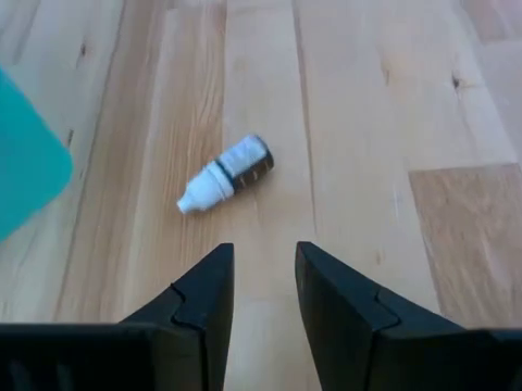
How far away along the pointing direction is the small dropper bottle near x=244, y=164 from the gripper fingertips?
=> Roughly 5.8 cm.
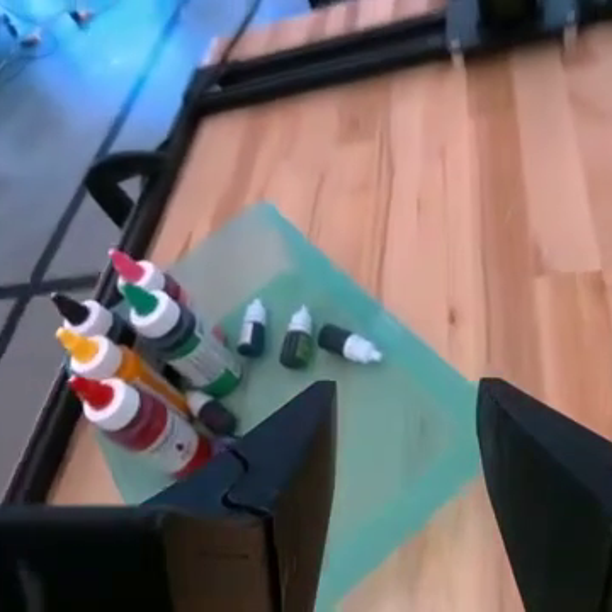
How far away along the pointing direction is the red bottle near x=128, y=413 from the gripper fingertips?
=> Roughly 17.4 cm.
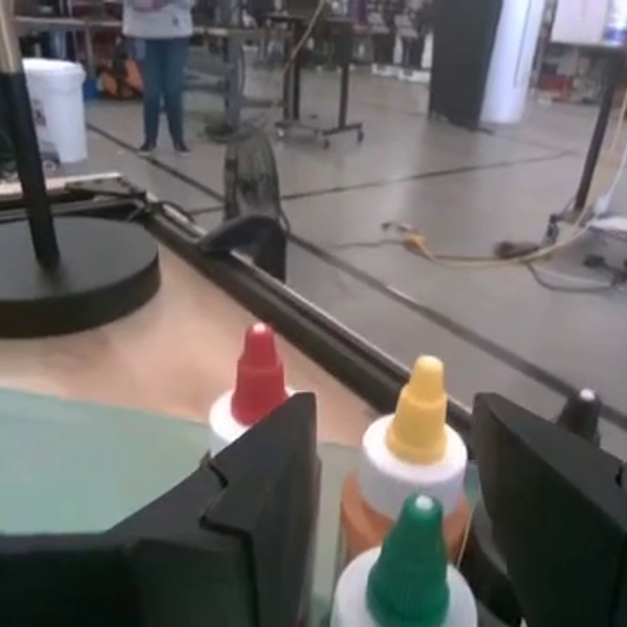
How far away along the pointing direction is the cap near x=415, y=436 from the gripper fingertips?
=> Roughly 2.3 cm.
